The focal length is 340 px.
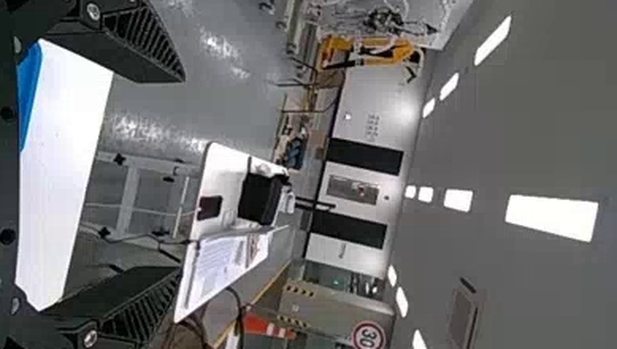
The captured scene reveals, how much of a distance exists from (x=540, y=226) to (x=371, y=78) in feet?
25.06

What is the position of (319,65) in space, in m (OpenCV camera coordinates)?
(0.195, -1.932, 6.090)

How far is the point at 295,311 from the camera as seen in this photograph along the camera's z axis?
7843 mm

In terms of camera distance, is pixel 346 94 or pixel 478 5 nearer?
pixel 478 5

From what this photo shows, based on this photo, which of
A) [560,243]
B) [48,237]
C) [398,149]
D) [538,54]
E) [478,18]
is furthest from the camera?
[398,149]

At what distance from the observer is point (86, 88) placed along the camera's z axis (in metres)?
0.50

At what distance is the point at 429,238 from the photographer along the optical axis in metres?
6.25

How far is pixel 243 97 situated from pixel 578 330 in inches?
118.07

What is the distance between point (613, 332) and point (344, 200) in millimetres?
8246

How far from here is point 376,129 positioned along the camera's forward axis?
9.81m

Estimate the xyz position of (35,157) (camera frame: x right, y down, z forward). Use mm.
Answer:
(-354, -22, 441)

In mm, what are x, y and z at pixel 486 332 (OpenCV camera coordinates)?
(1713, 1525, 3285)

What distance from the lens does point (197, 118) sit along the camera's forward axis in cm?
239.7

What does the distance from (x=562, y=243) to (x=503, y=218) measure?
106.2 centimetres

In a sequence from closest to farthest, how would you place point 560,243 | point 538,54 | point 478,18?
point 560,243 < point 538,54 < point 478,18

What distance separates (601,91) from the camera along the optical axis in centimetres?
241.0

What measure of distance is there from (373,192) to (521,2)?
6245 millimetres

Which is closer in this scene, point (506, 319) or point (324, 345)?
point (506, 319)

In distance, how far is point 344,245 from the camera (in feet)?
32.94

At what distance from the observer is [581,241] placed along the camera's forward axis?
7.390 feet

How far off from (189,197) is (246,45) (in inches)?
55.68

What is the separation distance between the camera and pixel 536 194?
116.74 inches
